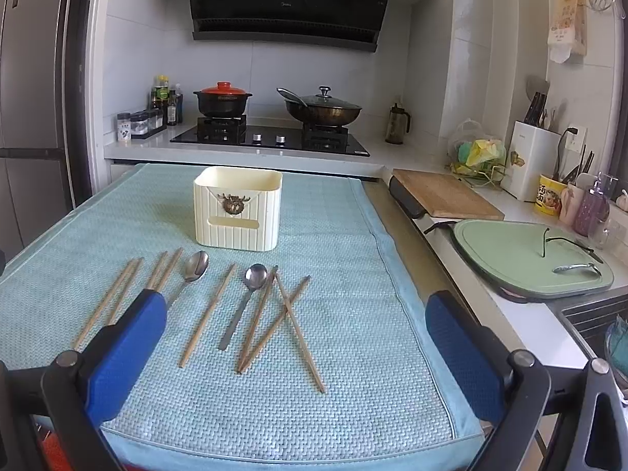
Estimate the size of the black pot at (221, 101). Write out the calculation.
Actual size ~ 20.6 cm
Edges: (197, 99), (247, 99)
Apparent size = 247 - 197 = 50 px
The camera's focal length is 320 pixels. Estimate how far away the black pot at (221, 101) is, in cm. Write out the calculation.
Depth = focal length * actual size / apparent size = 320 * 20.6 / 50 = 131.8 cm
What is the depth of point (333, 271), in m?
0.555
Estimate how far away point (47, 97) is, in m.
0.883
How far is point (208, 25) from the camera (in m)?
1.293
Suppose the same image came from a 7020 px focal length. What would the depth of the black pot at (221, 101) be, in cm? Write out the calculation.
Depth = focal length * actual size / apparent size = 7020 * 20.6 / 50 = 2892.2 cm
